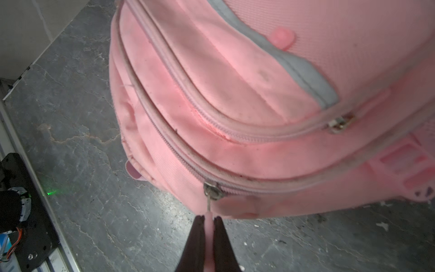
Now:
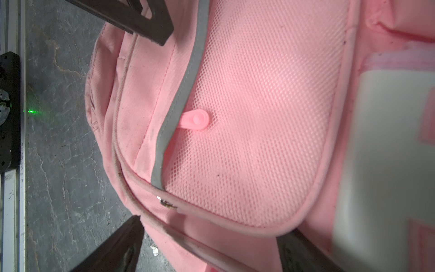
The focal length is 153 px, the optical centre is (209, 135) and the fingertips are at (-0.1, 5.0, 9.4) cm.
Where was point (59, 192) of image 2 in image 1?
[106, 240]
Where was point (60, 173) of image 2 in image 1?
[100, 225]
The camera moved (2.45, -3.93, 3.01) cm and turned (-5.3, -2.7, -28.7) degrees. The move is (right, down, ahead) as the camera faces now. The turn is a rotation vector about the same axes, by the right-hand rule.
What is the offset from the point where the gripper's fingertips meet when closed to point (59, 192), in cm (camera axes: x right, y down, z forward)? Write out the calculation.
Match in image 1: (106, 240)
Lens distortion: small, but non-square pixels can throw off triangulation
Estimated depth: about 22.4 cm
Right of the camera: about -22.1 cm
Down from the camera: about 7.7 cm
Offset = (right, down, depth) - fingertips = (-22.1, 7.7, 22.4) - (-0.1, 5.0, 9.4) = (-22.0, 2.7, 13.0) cm
Between the fingers? no
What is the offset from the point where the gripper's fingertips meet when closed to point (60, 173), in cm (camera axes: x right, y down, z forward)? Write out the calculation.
Match in image 1: (100, 225)
Lens distortion: small, but non-square pixels can throw off triangulation
Estimated depth: about 22.9 cm
Right of the camera: about -22.4 cm
Down from the camera: about 5.3 cm
Offset = (right, down, depth) - fingertips = (-22.4, 5.3, 22.9) - (-0.1, 5.0, 9.4) = (-22.3, 0.3, 13.5) cm
Between the fingers? no
